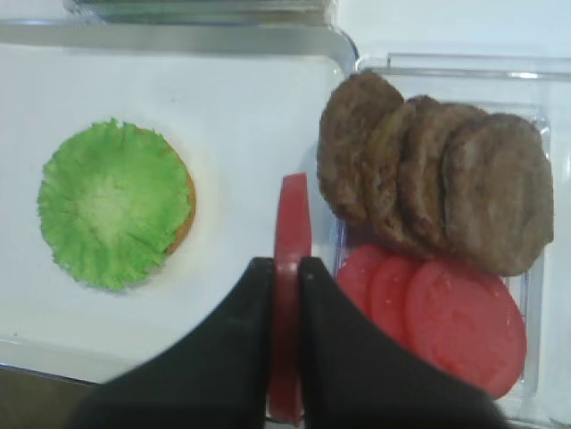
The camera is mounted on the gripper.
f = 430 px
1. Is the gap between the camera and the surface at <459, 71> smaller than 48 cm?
Yes.
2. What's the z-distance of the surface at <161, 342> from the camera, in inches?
12
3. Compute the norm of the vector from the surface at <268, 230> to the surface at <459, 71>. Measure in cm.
17
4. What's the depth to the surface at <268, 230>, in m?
0.31
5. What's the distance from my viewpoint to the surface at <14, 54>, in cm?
36
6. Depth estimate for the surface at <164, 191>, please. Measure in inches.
12
